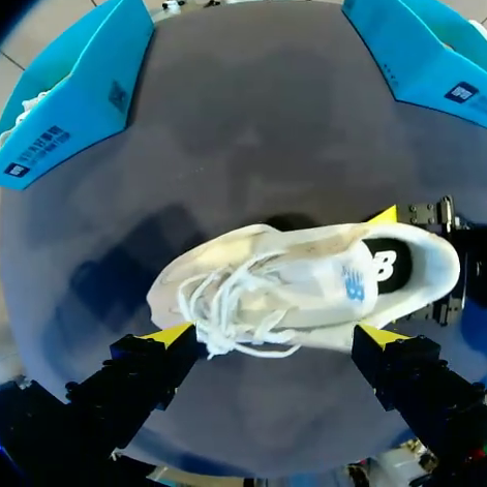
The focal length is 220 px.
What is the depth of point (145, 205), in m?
0.233
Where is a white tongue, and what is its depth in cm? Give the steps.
Location: (330, 290)
Edges: (239, 303), (376, 277)
Apparent size = √((376 - 239)² + (303 - 277)²) = 139 px
True size ≈ 10.2 cm
Depth = focal length × true size / apparent size = 220 × 10.2 / 139 = 16.1 cm
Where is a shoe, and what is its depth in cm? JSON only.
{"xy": [261, 284], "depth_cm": 15.6}
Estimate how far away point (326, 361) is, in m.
0.242
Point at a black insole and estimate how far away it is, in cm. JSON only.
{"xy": [392, 253], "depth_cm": 20.6}
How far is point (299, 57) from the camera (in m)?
0.243
